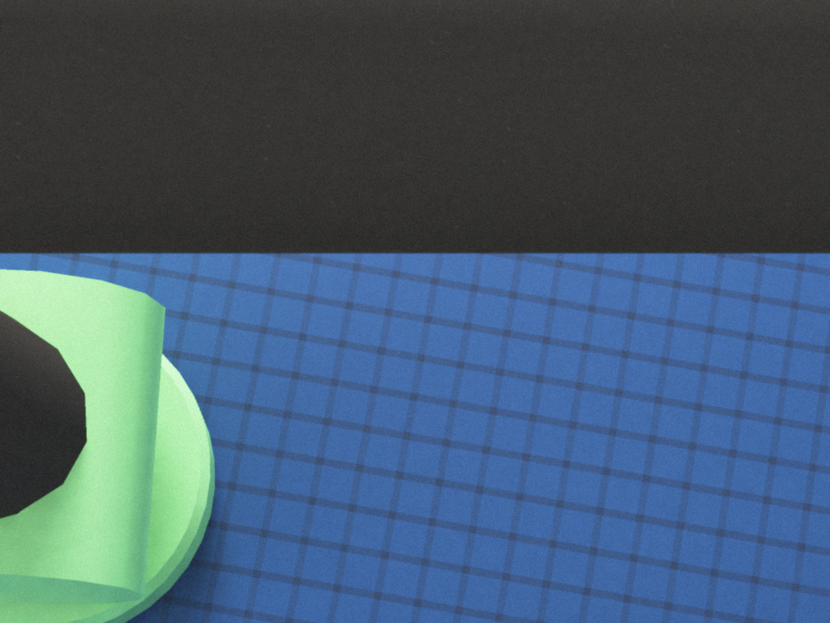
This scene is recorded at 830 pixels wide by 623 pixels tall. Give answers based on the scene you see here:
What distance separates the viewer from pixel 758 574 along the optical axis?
1003 mm

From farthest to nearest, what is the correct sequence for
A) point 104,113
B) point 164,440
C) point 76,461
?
point 164,440, point 76,461, point 104,113

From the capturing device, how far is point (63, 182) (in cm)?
47.9

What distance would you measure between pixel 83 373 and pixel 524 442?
230mm

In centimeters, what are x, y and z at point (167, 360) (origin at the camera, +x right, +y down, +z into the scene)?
(-10.9, 2.2, 99.1)

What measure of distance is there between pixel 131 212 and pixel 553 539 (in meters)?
0.546

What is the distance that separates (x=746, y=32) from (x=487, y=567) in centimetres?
53.5

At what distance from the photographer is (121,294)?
89.2 centimetres

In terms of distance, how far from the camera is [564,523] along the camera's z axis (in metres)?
1.007

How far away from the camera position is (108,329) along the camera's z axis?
2.900ft

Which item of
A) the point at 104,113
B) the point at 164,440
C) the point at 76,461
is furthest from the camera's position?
the point at 164,440

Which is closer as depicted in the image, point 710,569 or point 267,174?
point 267,174

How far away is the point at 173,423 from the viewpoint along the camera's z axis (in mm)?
981

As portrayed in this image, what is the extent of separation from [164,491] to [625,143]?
0.515m

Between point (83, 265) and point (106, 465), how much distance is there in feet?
0.588

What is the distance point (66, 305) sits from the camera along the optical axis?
2.873 ft

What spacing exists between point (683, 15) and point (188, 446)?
522 millimetres

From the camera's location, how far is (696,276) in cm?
103.4

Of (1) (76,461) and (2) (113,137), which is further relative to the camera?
(1) (76,461)

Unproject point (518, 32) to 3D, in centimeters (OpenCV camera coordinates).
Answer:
(2.2, -6.1, 48.8)

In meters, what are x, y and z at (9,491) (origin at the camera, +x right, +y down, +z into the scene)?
(-0.150, 0.067, 0.831)

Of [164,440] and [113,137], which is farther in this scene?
[164,440]

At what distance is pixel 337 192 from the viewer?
0.492 m
